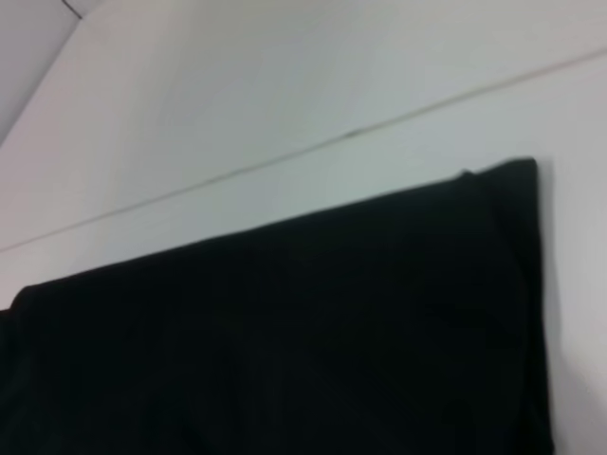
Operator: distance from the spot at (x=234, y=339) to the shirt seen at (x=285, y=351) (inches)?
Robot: Approx. 1.7 in
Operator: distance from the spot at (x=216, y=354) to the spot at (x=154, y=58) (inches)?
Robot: Approx. 20.4 in
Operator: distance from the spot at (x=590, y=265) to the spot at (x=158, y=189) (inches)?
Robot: Approx. 15.5 in
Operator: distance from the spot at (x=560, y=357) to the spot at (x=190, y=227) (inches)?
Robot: Approx. 12.2 in
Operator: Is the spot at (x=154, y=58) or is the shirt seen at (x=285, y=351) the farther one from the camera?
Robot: The spot at (x=154, y=58)
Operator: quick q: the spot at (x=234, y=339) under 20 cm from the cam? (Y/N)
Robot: N
